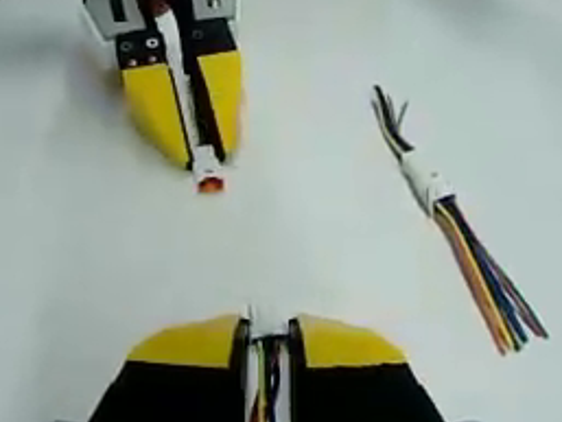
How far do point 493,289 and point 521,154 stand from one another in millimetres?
100

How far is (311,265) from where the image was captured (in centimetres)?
15.7

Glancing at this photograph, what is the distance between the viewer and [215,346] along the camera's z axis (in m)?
0.10

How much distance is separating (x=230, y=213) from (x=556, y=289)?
126mm

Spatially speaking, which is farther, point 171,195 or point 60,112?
point 60,112

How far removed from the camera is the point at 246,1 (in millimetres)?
396

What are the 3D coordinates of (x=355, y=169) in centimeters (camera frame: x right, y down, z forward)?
(3.3, -1.8, 20.1)

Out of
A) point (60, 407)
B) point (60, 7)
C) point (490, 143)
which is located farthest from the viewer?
point (60, 7)

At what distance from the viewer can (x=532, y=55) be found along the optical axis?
0.33 meters

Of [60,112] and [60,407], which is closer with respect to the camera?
[60,407]

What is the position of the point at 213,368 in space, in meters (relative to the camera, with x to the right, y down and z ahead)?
(-0.014, 0.034, 0.093)

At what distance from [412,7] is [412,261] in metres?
0.34

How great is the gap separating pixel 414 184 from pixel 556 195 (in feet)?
0.23

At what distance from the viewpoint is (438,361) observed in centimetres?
12.8

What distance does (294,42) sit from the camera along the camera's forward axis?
0.32 metres

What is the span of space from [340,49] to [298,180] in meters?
0.16

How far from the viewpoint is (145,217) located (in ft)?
0.56

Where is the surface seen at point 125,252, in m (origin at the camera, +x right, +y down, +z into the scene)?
(-0.054, 0.016, 0.156)

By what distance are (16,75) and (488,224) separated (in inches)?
11.25

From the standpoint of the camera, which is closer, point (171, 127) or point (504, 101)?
point (171, 127)

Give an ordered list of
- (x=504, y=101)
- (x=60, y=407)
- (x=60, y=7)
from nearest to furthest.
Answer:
(x=60, y=407)
(x=504, y=101)
(x=60, y=7)

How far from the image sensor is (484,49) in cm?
33.3

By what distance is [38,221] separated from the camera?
0.16 metres
